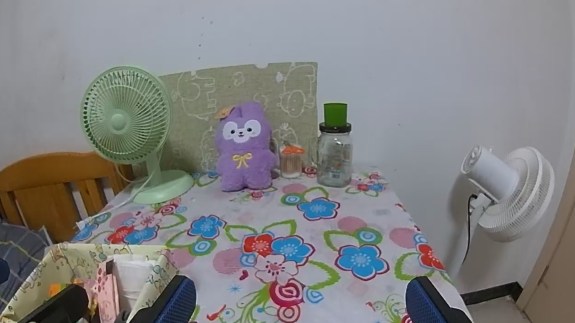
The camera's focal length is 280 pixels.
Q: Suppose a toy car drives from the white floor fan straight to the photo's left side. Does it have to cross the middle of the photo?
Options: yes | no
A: yes
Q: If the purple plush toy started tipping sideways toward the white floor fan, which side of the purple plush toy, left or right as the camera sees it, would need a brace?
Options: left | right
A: right
